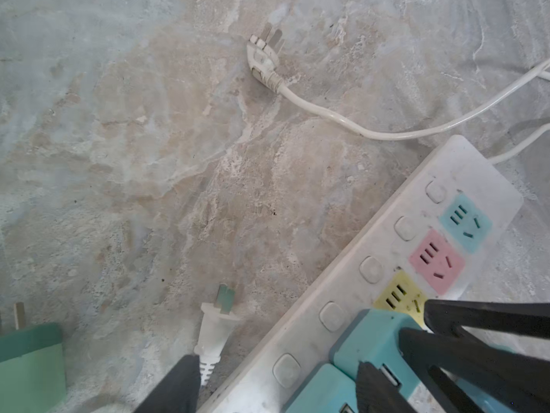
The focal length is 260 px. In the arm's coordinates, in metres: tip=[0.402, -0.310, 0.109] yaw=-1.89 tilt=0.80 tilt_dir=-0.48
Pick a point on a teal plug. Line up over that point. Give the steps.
Teal plug: at (368, 342)
Going straight down, the gripper lands at: (260, 337)
Error right in the picture ≈ 0.050 m
Error up in the picture ≈ 0.002 m
Picture right, in the arm's axes = (cos(yaw), sin(yaw)) = (cos(-1.89), sin(-1.89)) = (-0.314, -0.949)
Picture up, in the arm's axes = (-sin(yaw), cos(yaw)) = (0.949, -0.314)
Move = error right × picture right + error up × picture up = 0.050 × (-0.314, -0.949) + 0.002 × (0.949, -0.314) = (-0.014, -0.048) m
Target = tip + move = (0.402, -0.310) + (-0.014, -0.048) = (0.388, -0.358) m
Distance to move = √((-0.014)² + (-0.048)²) = 0.050 m
Lined up to begin with (within 0.02 m)? 0.050 ≥ 0.02, so no
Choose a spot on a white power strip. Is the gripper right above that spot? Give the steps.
White power strip: at (386, 250)
Going straight down, the gripper lands at: (260, 337)
Error right in the picture ≈ 0.086 m
Error up in the picture ≈ 0.053 m
Picture right, in the arm's axes = (cos(yaw), sin(yaw)) = (cos(-1.89), sin(-1.89)) = (-0.314, -0.949)
Picture up, in the arm's axes = (-sin(yaw), cos(yaw)) = (0.949, -0.314)
Move = error right × picture right + error up × picture up = 0.086 × (-0.314, -0.949) + 0.053 × (0.949, -0.314) = (0.023, -0.098) m
Target = tip + move = (0.402, -0.310) + (0.023, -0.098) = (0.425, -0.408) m
Distance to move = √(0.023² + (-0.098)²) = 0.101 m
Lined up (within 0.02 m)? 0.101 ≥ 0.02, so no
